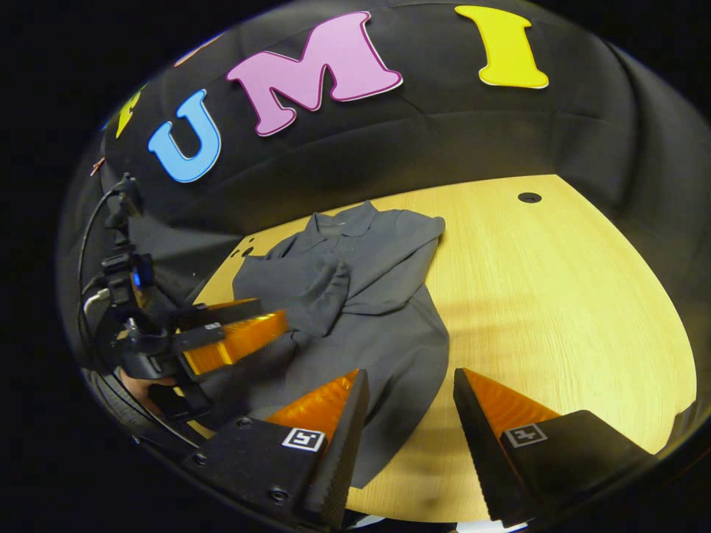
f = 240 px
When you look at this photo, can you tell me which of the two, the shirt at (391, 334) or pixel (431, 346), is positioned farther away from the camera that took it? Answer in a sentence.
The shirt at (391, 334) lies farther out.
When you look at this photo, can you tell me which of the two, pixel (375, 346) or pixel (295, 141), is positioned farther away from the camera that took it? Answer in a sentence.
Pixel (295, 141) lies farther out.
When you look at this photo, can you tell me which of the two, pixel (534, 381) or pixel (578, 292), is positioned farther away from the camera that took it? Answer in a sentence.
Pixel (578, 292) lies farther out.
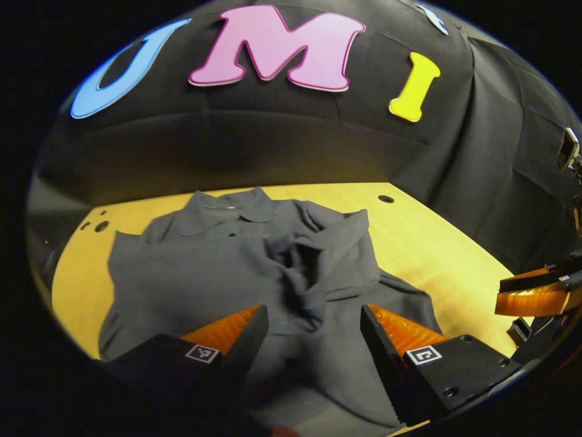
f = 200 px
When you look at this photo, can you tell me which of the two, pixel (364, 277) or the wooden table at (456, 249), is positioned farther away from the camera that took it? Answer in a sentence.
The wooden table at (456, 249) lies farther out.
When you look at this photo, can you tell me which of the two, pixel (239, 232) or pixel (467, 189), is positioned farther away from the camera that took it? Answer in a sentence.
Pixel (467, 189) lies farther out.
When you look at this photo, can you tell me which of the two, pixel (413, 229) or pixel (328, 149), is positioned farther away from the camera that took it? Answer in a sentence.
Pixel (328, 149) lies farther out.
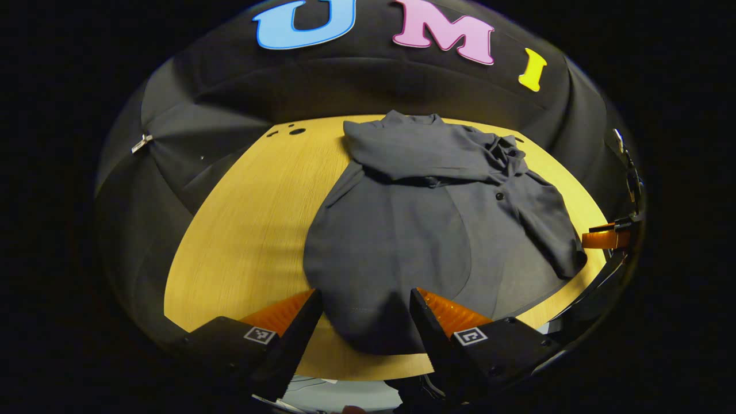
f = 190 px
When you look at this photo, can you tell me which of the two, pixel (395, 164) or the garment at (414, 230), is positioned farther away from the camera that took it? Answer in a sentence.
Pixel (395, 164) lies farther out.
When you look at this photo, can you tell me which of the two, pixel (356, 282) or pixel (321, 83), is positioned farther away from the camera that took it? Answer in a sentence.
Pixel (321, 83) lies farther out.
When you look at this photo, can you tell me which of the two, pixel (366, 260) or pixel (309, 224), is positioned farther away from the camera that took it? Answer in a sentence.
Pixel (309, 224) lies farther out.
